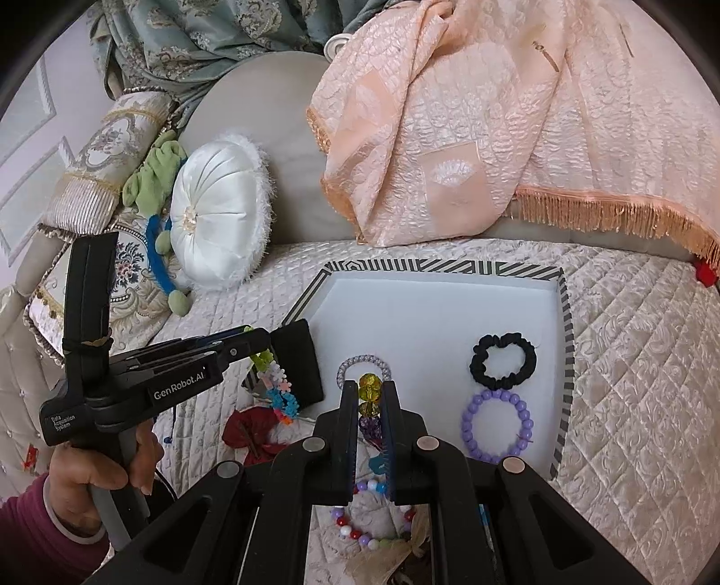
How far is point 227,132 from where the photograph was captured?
516 mm

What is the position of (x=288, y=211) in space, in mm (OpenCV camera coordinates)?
(-174, -254, 602)

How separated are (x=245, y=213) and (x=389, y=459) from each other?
0.544 metres

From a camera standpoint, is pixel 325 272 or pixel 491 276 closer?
pixel 491 276

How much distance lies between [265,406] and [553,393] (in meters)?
0.318

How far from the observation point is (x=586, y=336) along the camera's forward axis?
224 mm

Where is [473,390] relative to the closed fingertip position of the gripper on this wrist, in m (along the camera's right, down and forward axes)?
(0.102, 0.030, 0.110)

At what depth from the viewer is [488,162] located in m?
0.288

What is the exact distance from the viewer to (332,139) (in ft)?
1.391

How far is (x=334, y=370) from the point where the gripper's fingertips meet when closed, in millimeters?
191

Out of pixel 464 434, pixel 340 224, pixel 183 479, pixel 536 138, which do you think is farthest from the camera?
pixel 340 224

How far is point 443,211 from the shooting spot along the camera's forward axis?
375mm

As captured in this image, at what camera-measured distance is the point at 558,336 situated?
0.234m

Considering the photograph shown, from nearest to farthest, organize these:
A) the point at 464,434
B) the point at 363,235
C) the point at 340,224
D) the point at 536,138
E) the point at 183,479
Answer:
the point at 464,434 → the point at 536,138 → the point at 183,479 → the point at 363,235 → the point at 340,224

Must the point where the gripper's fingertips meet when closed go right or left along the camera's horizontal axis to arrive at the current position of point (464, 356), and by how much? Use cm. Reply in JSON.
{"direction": "right", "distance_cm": 10.2}

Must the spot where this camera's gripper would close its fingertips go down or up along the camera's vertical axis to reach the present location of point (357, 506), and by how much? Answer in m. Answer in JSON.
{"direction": "down", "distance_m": 0.126}

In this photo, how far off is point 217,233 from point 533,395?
608 mm

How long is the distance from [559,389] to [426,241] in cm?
31.6

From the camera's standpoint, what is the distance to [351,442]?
0.080 metres

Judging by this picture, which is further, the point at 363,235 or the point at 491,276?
the point at 363,235

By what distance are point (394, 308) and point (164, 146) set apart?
942 millimetres

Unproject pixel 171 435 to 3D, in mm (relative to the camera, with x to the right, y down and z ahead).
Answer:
(-298, 181, 331)

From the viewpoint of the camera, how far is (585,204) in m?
0.252

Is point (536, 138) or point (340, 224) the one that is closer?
point (536, 138)

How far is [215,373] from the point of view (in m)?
0.146

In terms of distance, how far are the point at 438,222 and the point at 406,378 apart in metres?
0.246

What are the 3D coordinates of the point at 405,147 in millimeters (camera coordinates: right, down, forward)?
(66, -263, 363)
